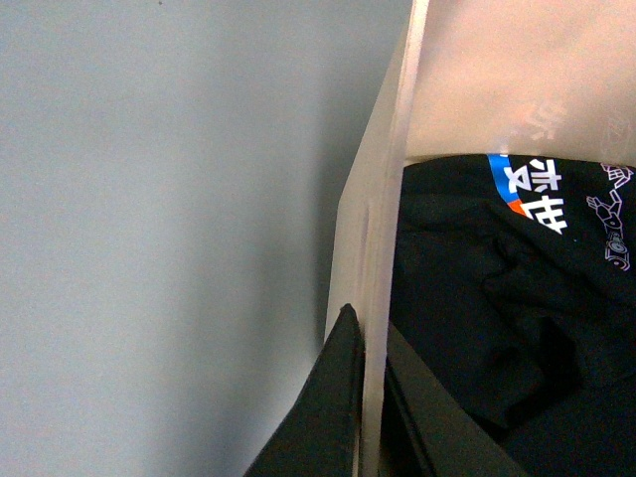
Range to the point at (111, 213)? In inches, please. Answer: 13.3 in.
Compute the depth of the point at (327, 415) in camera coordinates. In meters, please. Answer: 0.063 m.
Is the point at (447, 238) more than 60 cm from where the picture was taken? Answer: No.
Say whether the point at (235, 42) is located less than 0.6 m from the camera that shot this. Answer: Yes.
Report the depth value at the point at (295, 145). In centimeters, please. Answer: 35.4 cm.
